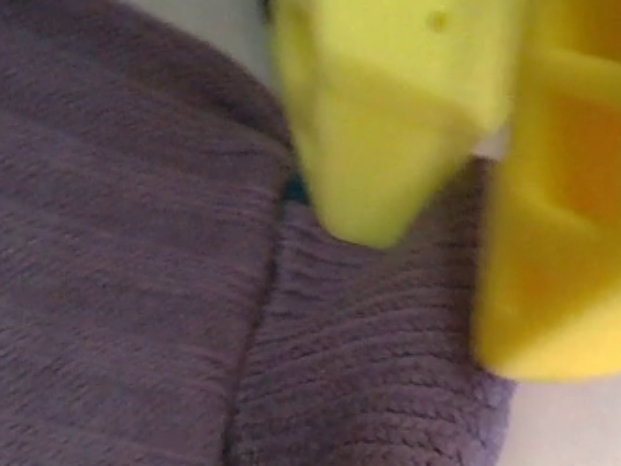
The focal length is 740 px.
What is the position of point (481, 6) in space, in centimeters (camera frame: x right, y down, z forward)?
(2.5, -3.2, 10.7)

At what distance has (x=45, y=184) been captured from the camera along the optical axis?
0.332ft

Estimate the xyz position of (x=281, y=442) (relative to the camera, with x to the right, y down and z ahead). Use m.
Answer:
(-0.004, 0.026, 0.091)

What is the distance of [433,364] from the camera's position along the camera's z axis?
0.08m

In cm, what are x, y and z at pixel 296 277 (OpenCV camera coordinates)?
(-0.2, 0.7, 10.5)

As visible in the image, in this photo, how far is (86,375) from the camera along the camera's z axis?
0.316 ft

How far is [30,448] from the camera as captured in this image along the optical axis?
9.1 centimetres

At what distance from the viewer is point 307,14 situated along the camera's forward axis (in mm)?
108

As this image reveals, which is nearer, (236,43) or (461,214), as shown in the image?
(461,214)

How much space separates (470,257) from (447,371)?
16 millimetres

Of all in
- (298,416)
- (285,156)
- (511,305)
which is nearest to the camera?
(511,305)

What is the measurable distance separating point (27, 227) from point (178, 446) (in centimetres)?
3.5

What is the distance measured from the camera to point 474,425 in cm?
8.2

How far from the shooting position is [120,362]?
0.320 ft

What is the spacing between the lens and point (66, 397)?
3.73 inches

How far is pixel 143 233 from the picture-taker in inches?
4.11

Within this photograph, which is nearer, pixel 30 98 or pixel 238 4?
pixel 30 98

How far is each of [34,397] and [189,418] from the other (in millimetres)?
19

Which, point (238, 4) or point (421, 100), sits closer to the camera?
point (421, 100)

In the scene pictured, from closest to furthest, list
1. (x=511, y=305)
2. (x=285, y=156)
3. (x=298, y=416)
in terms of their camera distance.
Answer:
(x=511, y=305)
(x=298, y=416)
(x=285, y=156)

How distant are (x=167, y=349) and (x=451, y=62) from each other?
0.06 meters
